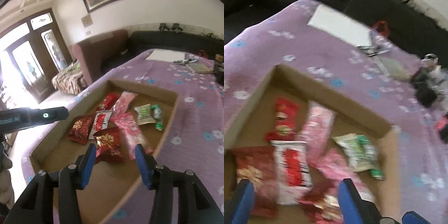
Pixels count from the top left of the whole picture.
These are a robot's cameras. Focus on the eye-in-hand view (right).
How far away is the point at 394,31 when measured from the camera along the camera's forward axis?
1461 mm

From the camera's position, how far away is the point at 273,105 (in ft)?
0.864

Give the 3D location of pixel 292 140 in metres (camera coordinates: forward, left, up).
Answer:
(0.232, 0.050, -0.033)

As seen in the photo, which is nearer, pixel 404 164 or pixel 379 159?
pixel 379 159

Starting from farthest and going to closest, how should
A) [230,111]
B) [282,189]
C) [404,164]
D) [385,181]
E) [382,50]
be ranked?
1. [382,50]
2. [404,164]
3. [385,181]
4. [230,111]
5. [282,189]

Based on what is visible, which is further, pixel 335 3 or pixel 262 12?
pixel 335 3

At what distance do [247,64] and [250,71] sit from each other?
1.6 cm

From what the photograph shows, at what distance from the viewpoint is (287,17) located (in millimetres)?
463

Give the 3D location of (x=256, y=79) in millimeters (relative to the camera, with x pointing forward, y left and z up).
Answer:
(275, 113, 48)

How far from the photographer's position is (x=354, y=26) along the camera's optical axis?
0.629 m

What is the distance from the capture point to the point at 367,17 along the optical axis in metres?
1.408

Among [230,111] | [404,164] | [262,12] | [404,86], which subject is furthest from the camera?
[262,12]

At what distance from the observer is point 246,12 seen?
1.139m

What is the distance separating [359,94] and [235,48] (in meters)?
0.236

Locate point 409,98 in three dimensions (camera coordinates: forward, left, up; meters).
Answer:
(0.501, -0.191, 0.037)

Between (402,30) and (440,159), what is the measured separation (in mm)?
1323

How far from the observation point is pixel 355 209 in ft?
0.290

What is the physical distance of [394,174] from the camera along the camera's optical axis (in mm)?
258

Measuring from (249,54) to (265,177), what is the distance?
210 mm

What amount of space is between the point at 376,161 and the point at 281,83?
175 millimetres

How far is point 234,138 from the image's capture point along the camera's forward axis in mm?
196

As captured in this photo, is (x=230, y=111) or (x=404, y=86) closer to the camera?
(x=230, y=111)

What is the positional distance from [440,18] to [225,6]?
5.513ft
